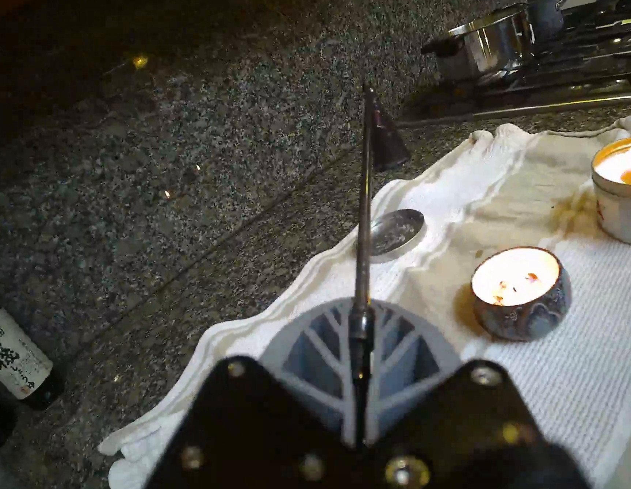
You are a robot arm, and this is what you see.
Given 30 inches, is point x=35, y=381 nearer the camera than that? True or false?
True.
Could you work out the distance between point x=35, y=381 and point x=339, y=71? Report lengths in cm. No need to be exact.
I'd say 71 centimetres.
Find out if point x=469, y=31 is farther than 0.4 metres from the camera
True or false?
True.
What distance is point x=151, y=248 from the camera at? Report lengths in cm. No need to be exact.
Depth: 56 centimetres.
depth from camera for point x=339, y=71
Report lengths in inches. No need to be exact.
Somewhere near 27 inches.
